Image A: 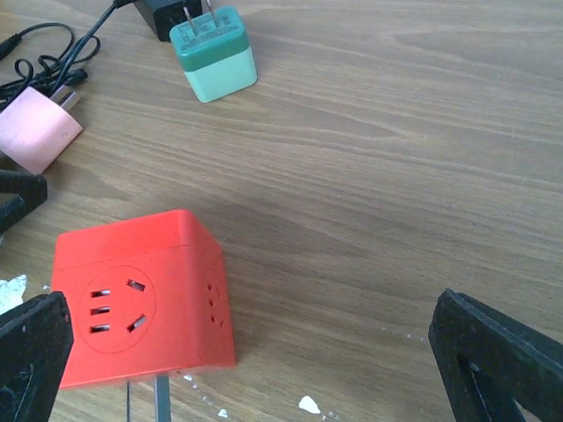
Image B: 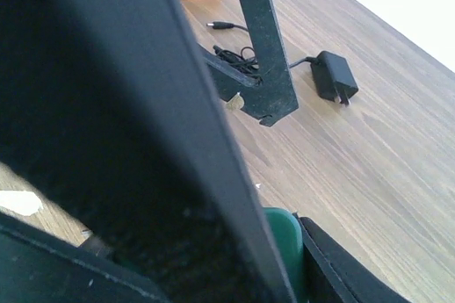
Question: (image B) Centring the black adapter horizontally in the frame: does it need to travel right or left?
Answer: left

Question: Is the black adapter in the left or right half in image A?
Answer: left

